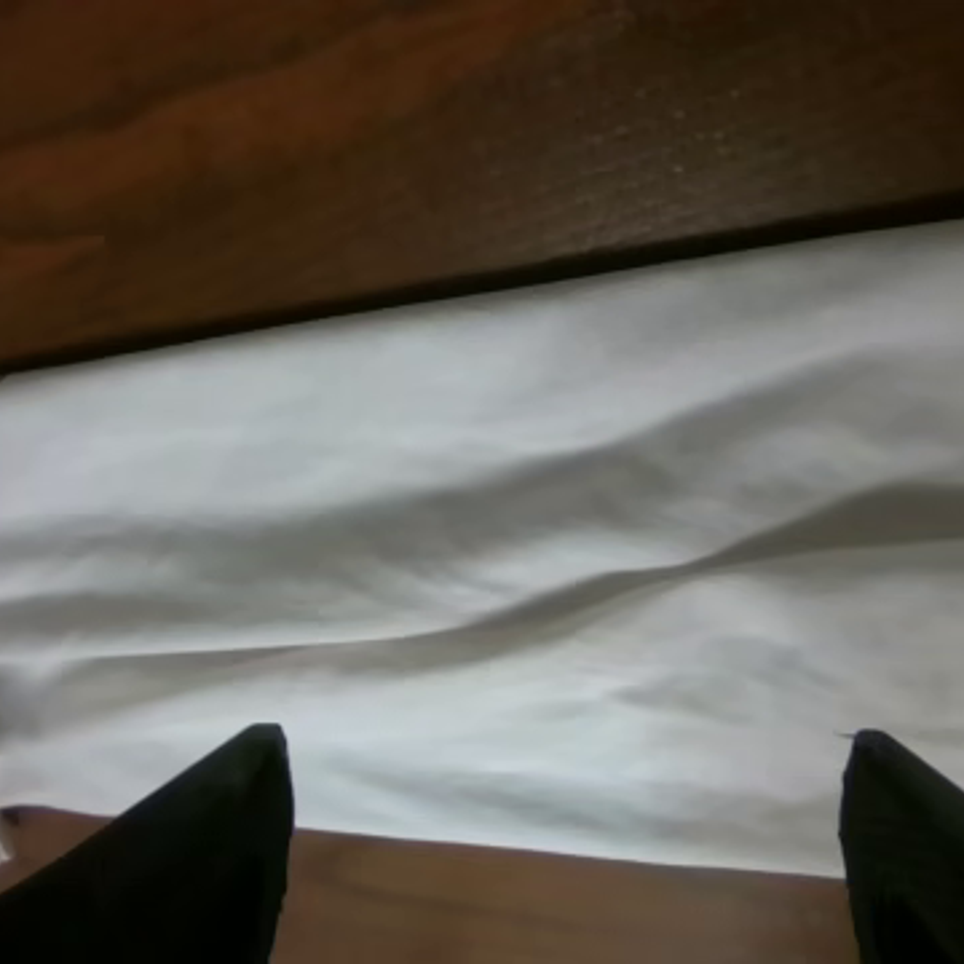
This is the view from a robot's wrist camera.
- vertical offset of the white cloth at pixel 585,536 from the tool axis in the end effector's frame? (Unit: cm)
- You'd move 2.0 cm down.
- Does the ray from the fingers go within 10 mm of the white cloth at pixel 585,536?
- no
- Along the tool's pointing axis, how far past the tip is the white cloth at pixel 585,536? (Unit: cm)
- About 9.7 cm, forward only.
